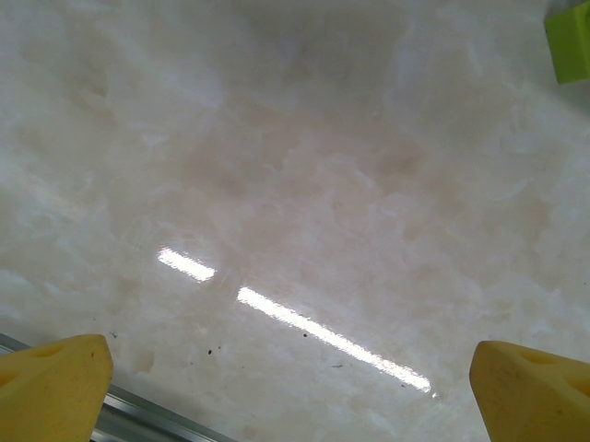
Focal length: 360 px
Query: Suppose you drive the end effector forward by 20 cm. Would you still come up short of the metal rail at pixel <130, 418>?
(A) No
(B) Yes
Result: (A) No
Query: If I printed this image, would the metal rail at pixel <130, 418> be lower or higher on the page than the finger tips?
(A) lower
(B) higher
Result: (A) lower
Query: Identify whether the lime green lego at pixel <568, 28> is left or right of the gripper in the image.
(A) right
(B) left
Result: (A) right
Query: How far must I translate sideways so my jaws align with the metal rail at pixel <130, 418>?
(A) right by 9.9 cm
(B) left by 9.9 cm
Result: (B) left by 9.9 cm
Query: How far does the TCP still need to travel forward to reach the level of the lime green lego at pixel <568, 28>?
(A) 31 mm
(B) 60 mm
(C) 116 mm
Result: (C) 116 mm
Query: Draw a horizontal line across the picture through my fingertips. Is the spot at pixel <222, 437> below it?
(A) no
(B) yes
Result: (B) yes
